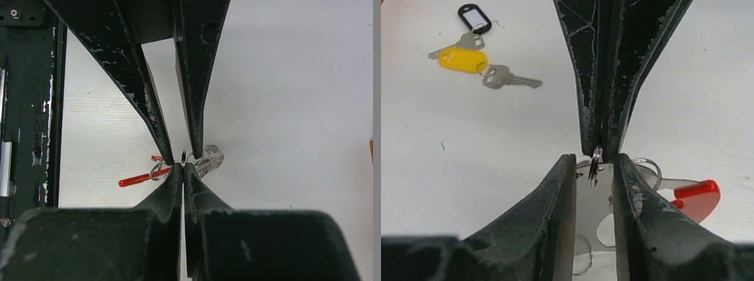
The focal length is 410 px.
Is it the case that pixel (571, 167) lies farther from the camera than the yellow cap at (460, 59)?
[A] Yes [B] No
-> [B] No
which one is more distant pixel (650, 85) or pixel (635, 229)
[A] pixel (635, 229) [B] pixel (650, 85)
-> [B] pixel (650, 85)
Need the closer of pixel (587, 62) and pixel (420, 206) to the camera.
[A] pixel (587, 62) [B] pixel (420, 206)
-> [A] pixel (587, 62)
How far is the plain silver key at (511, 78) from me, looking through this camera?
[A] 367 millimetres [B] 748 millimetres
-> [A] 367 millimetres
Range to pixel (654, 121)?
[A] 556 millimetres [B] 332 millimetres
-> [B] 332 millimetres
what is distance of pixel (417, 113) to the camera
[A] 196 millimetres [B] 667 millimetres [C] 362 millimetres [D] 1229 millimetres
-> [C] 362 millimetres
